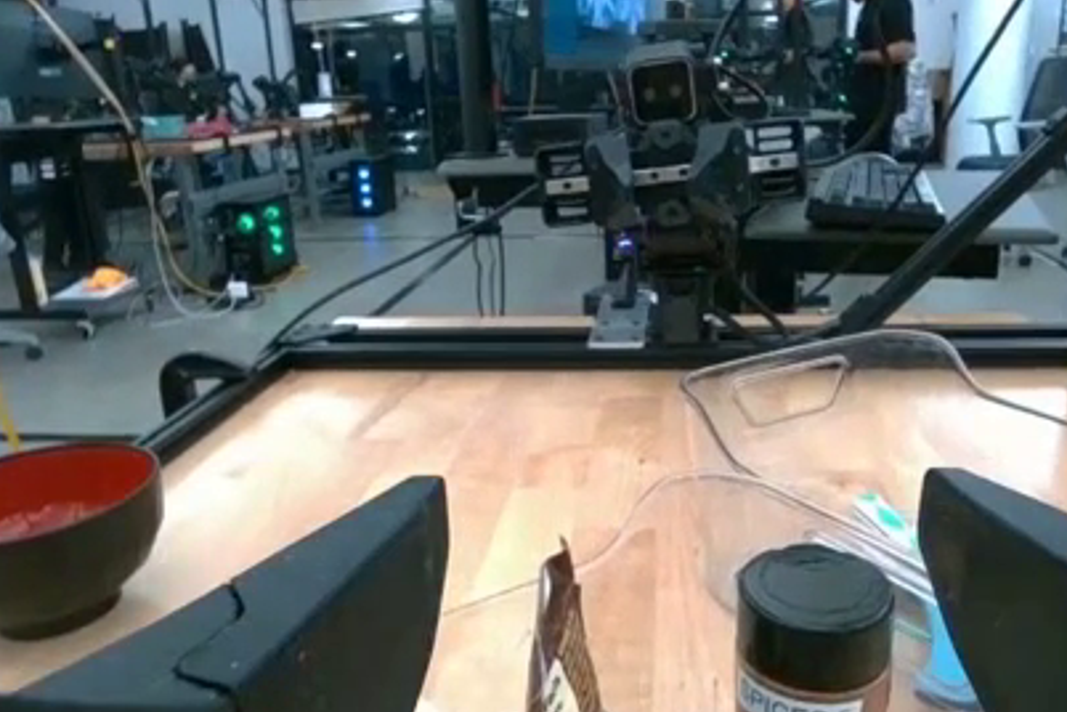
> To fill a windowsill from end to end, which would you need a smaller number of, the red bowl located at column 51, row 535 or the dark jar lid?
the red bowl
> Is the arm more likely to bump nearby things while moving the red bowl located at column 51, row 535 than while moving the dark jar lid?
yes
